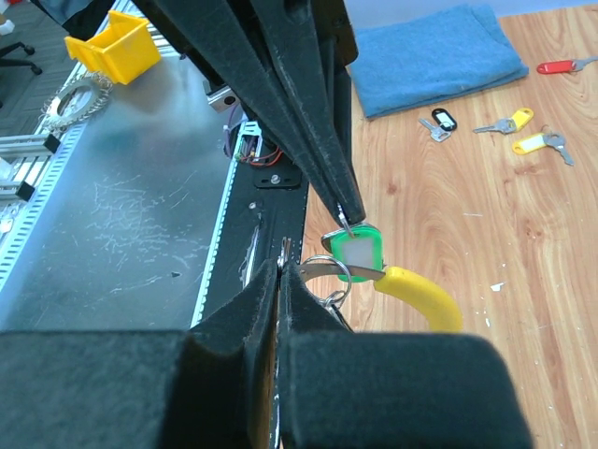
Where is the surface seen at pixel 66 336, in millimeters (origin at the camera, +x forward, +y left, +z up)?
(33, 21, -11)

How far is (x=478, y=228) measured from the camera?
1.433 feet

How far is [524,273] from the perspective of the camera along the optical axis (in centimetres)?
39.9

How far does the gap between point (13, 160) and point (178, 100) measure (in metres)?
0.355

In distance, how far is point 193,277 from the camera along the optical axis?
48.8 cm

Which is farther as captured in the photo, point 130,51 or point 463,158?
point 130,51

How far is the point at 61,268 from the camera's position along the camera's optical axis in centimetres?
54.6

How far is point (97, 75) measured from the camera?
30.18 inches

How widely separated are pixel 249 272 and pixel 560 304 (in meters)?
0.350

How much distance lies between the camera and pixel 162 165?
0.609m

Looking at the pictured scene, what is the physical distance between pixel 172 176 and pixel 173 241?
0.411ft

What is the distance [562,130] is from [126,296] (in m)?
0.628

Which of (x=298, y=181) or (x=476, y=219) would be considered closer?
(x=476, y=219)

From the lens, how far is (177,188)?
574mm

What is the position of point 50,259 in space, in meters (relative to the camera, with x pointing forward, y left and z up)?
(0.560, 0.381, -0.058)

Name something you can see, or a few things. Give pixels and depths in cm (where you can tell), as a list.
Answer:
- green tag (356, 249): 15.0 cm
- keyring (328, 270)
- yellow bin (114, 46): 67.8 cm

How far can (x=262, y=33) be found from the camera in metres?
0.126

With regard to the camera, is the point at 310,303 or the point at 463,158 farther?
the point at 463,158
